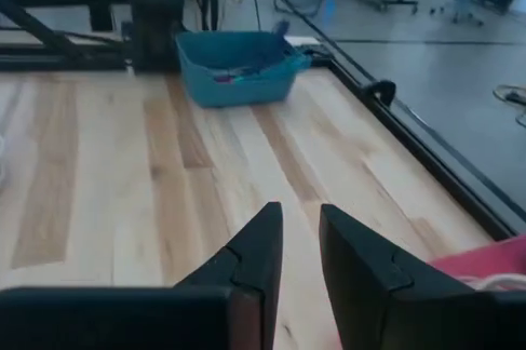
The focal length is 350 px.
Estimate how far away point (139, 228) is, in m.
0.375
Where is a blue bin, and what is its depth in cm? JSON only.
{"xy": [252, 57], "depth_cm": 68.9}
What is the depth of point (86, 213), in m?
0.380
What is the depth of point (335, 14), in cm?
441.7
